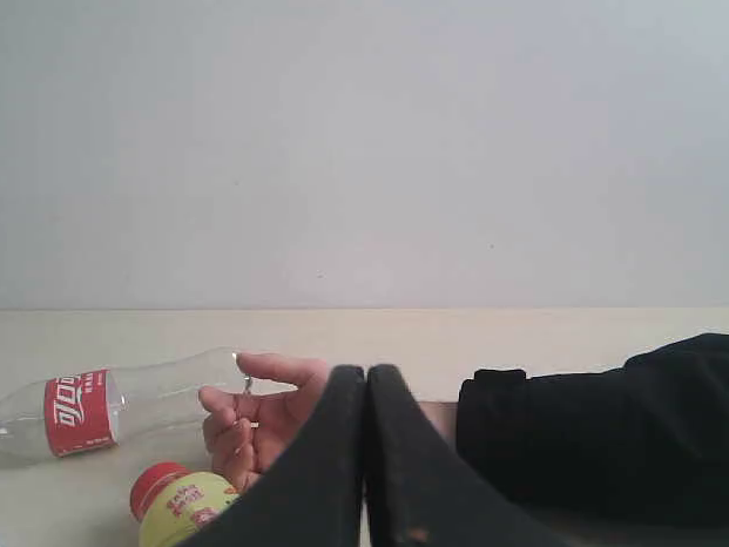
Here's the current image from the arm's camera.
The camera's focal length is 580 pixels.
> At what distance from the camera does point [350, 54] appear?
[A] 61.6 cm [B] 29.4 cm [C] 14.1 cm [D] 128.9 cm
A
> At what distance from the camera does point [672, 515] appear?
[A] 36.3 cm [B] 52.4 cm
A
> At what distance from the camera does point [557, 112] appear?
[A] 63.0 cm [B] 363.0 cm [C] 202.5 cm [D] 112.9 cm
A
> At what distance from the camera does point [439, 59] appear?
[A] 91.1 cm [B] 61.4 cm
B
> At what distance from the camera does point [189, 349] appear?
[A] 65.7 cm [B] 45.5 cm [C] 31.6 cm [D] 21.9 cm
A
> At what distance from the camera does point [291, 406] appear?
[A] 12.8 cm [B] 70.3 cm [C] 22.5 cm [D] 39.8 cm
D
